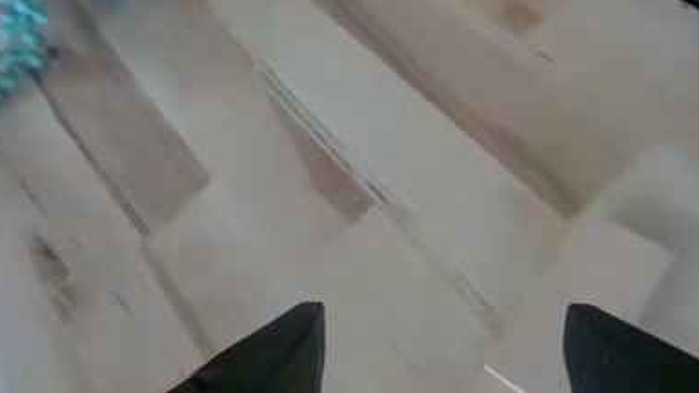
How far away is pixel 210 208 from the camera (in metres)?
0.252

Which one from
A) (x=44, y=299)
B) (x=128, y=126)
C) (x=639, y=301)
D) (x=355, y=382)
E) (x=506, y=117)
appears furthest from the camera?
(x=128, y=126)

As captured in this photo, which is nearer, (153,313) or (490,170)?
(490,170)

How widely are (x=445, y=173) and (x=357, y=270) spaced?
48 mm

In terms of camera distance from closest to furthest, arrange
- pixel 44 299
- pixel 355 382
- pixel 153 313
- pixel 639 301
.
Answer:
pixel 639 301 < pixel 355 382 < pixel 153 313 < pixel 44 299

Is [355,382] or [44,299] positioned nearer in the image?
[355,382]

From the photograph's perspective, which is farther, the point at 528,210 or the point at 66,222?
the point at 66,222

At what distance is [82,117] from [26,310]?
0.320ft

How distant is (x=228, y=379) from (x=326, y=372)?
135 millimetres

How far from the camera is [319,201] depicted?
0.234 metres

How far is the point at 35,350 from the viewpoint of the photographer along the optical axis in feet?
0.834

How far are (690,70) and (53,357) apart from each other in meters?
0.271

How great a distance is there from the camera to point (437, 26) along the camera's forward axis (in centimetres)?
25.0

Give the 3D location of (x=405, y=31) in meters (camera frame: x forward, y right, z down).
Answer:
(0.255, 0.024, -0.070)

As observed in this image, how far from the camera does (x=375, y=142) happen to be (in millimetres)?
236

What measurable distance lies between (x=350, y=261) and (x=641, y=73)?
4.97 inches

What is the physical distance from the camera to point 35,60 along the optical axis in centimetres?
33.1

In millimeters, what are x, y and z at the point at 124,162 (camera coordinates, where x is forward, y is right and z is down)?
(281, -102, -15)

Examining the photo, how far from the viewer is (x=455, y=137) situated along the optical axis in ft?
0.736

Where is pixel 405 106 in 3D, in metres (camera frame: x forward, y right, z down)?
(0.239, 0.023, -0.036)

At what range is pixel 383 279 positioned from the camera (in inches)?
8.29

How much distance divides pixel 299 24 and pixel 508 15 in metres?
0.096

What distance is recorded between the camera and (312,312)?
0.100 meters
